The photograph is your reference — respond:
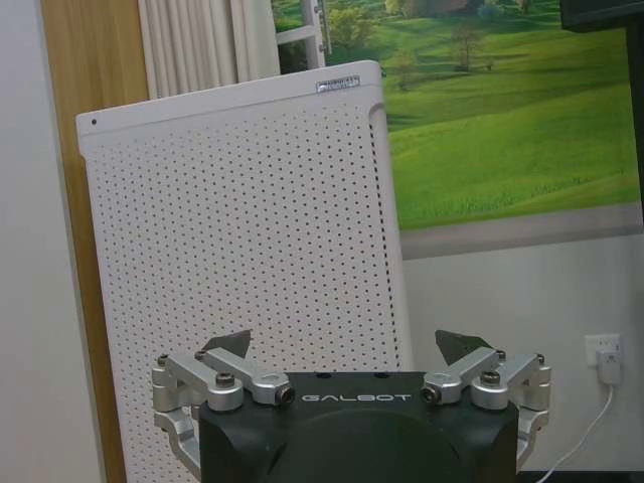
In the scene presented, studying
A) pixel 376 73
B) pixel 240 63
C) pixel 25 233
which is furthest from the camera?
pixel 240 63

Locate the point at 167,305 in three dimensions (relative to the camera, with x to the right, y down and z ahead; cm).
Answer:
(-27.9, 9.9, 70.5)

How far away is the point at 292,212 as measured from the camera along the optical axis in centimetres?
66.2

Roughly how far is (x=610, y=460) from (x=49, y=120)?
1.58m

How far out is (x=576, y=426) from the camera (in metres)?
1.08

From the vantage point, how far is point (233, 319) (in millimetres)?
686

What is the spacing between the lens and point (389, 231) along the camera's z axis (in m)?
0.65

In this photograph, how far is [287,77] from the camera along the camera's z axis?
0.66 m

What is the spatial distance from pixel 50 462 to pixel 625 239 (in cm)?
144.8

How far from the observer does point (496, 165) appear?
1.08 meters

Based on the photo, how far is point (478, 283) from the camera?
1.11 m

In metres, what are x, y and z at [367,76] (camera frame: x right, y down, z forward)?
(0.071, -0.280, 0.637)

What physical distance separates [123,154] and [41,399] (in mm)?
529

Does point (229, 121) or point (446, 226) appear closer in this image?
point (229, 121)

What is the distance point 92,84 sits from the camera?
875 mm

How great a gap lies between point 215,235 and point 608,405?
3.678 feet

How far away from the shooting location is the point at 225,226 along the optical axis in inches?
26.83

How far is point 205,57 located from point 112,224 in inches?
22.97

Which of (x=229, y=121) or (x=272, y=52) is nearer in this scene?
(x=229, y=121)

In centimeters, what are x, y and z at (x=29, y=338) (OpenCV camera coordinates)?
(-59.5, 17.9, 79.5)

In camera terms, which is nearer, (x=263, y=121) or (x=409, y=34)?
(x=263, y=121)

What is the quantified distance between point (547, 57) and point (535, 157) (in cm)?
26.4

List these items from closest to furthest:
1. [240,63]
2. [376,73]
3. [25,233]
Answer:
[376,73], [25,233], [240,63]
